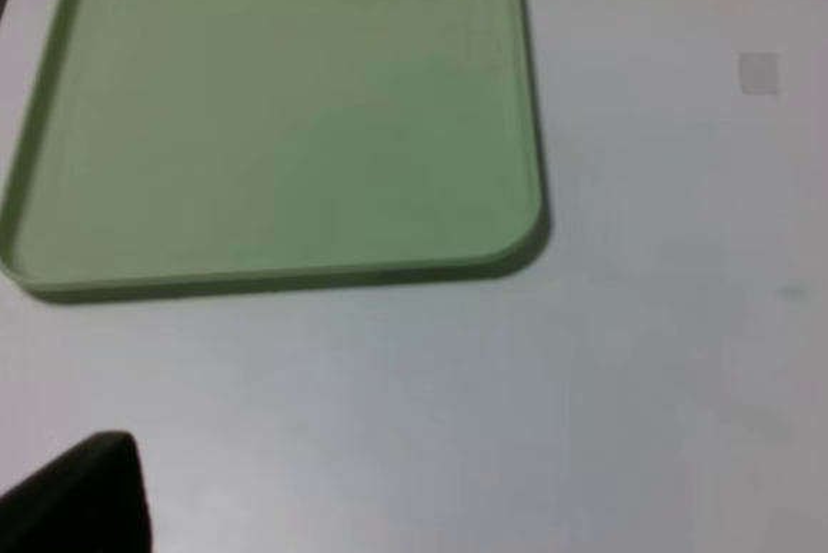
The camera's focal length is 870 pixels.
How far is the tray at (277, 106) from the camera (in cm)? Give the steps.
Physical size: about 27.7 cm
Edge pixels: (29, 112), (533, 112)
Size in pixels = 533 - 29 = 504 px
Distance from the camera = focal length * physical size / size in pixels = 870 * 27.7 / 504 = 47.8 cm
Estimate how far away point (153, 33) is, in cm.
51.1
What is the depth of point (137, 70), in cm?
49.6
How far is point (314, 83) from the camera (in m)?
0.482
